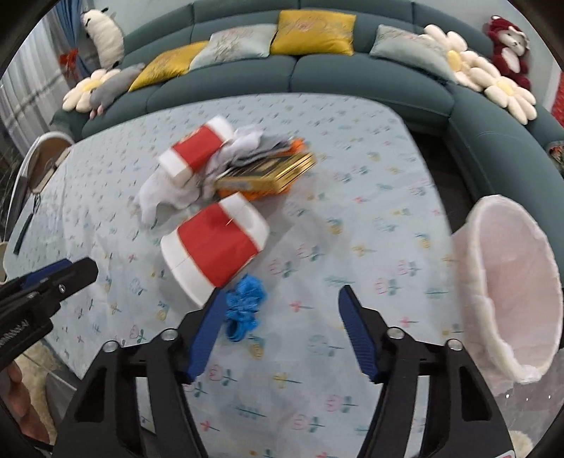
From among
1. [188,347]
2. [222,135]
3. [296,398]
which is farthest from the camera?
[222,135]

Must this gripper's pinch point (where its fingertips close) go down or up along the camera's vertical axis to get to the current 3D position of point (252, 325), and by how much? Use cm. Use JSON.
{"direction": "down", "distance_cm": 3.4}

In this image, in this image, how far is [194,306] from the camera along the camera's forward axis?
0.18m

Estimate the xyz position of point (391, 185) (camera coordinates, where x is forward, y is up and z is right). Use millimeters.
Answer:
(236, 63, 131)

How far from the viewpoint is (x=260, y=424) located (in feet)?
0.40

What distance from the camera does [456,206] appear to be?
738mm

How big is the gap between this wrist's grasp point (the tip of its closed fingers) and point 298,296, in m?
0.05

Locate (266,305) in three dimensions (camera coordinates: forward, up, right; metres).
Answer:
(0.177, -0.058, -0.014)

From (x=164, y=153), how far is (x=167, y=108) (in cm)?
85.8

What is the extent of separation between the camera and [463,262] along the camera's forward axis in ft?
0.53

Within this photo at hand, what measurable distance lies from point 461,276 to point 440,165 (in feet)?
3.42

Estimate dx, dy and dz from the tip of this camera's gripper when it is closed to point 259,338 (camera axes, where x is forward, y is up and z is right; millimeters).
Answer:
(33, -45, -21)

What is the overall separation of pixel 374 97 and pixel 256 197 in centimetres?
74.3

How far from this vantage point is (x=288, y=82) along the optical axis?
68.3cm

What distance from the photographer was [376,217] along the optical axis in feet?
0.70

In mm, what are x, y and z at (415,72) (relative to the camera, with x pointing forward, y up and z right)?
(620, 727, 583)

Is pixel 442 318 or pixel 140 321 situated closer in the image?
pixel 442 318

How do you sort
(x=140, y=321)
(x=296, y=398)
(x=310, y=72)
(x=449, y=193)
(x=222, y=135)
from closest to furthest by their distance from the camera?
(x=296, y=398) → (x=140, y=321) → (x=222, y=135) → (x=310, y=72) → (x=449, y=193)

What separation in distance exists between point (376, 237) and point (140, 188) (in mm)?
330

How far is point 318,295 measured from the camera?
7.01 inches

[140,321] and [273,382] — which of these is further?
[140,321]

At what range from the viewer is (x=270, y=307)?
0.578 ft

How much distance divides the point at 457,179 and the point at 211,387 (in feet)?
4.02

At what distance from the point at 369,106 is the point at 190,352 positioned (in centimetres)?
46.3

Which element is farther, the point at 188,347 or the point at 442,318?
the point at 442,318

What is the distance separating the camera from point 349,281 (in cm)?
18.2

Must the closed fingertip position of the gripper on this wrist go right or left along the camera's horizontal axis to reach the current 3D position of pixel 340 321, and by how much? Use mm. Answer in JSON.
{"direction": "right", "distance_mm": 45}
